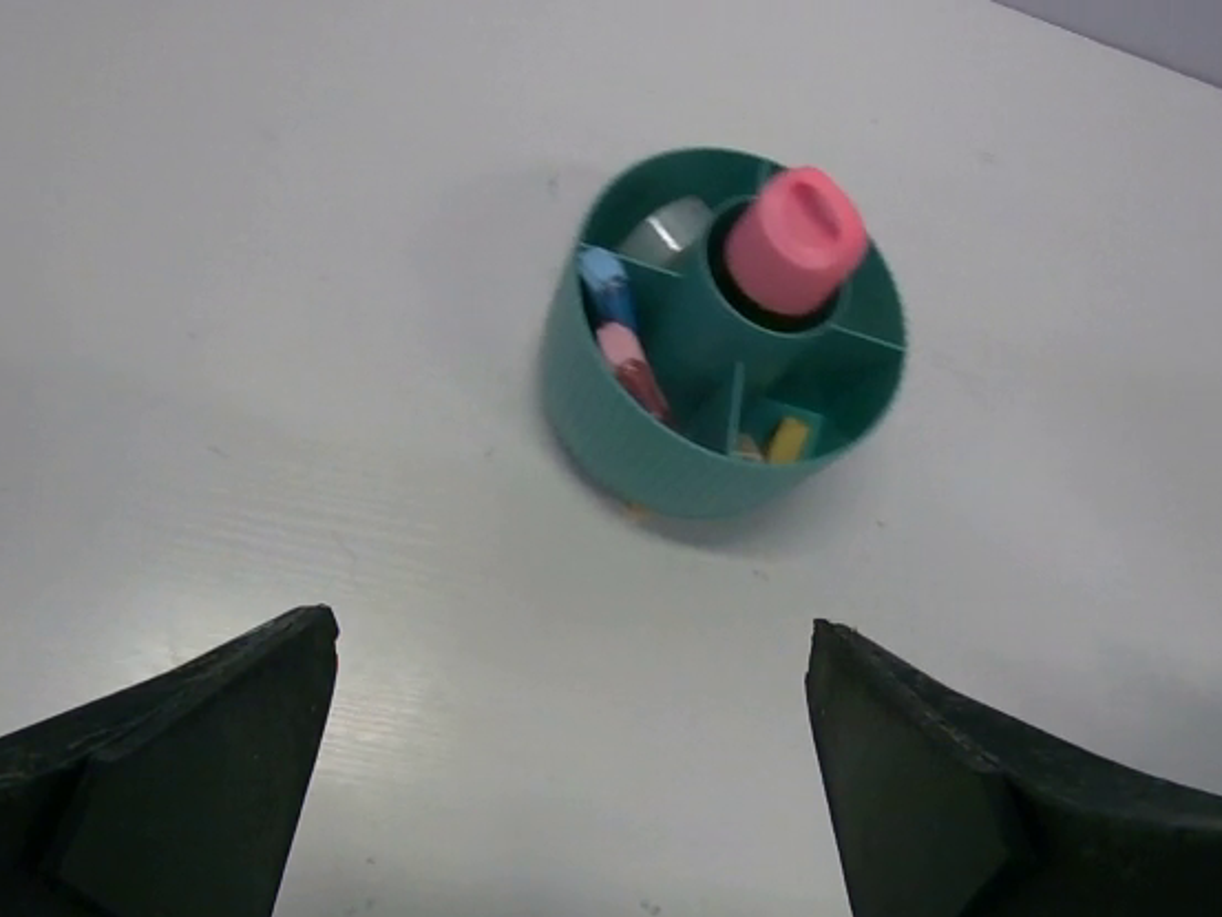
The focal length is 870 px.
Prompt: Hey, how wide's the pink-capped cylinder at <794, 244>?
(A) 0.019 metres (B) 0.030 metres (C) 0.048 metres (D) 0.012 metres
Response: C

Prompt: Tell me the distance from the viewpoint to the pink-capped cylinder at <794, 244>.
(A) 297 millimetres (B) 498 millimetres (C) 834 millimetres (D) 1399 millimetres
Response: A

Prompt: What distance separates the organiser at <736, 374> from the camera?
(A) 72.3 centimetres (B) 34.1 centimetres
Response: B

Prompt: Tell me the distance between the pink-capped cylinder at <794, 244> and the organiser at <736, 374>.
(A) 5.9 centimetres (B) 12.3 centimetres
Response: A

